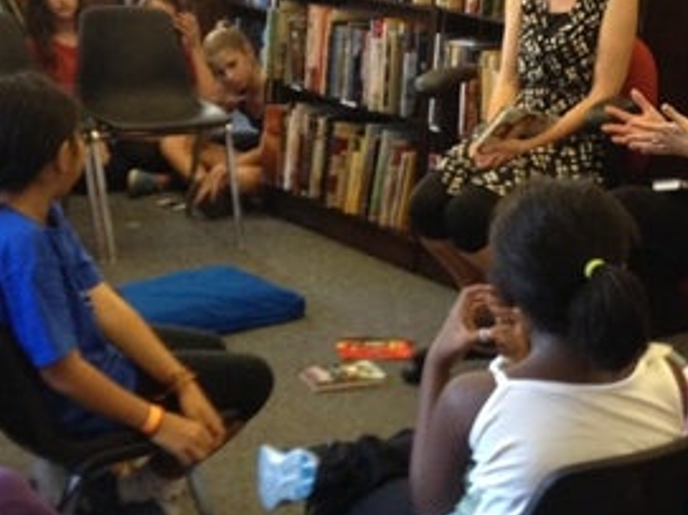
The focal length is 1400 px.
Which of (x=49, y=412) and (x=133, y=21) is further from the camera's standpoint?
(x=133, y=21)

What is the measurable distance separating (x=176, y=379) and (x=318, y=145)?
2.65 m

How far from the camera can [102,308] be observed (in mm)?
2305

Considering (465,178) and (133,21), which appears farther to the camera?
(133,21)

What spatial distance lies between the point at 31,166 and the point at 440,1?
93.1 inches

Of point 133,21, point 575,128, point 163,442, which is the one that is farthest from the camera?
point 133,21

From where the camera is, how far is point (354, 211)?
4.76 m

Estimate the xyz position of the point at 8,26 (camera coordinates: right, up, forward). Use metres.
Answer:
(-1.07, 0.74, 4.64)

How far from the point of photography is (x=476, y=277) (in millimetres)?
3723

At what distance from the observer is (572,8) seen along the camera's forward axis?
3.51 m

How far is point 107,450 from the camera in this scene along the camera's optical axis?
2153 mm

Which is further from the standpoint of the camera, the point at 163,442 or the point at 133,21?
the point at 133,21

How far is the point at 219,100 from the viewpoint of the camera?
5295 mm

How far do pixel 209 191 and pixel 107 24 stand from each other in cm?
71

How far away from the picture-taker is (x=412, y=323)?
159 inches

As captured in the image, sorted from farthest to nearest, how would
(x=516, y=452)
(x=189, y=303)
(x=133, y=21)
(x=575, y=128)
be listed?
(x=133, y=21)
(x=189, y=303)
(x=575, y=128)
(x=516, y=452)

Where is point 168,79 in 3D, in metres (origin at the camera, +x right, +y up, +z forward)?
(-0.59, 0.60, 4.85)

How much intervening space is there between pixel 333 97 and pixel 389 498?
3171 millimetres

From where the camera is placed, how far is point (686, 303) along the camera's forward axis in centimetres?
401

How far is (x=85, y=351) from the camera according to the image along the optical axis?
225 cm

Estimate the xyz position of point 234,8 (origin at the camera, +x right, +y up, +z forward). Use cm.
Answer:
(-43, 99, 564)

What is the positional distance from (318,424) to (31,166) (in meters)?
1.29

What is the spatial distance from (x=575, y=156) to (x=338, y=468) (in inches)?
71.1
